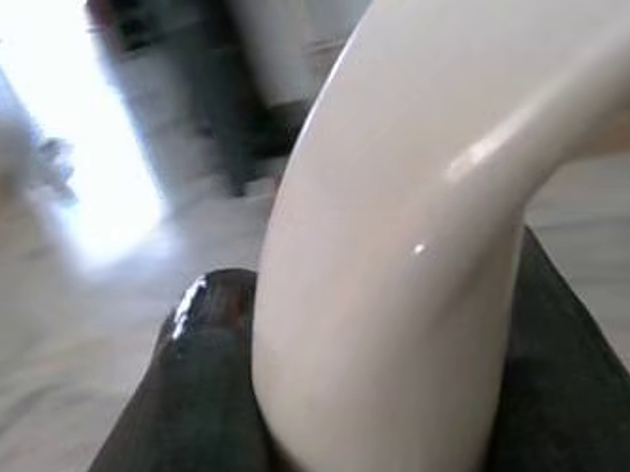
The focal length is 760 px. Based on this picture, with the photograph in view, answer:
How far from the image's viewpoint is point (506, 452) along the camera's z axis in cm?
6.2

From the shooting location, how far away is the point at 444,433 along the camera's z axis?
0.061 meters

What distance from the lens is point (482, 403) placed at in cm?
6.2

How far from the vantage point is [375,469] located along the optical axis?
0.200 ft

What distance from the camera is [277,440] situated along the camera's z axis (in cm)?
6.3

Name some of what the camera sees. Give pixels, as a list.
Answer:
- dustpan (459, 207)

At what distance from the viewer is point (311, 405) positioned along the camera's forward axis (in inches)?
2.37
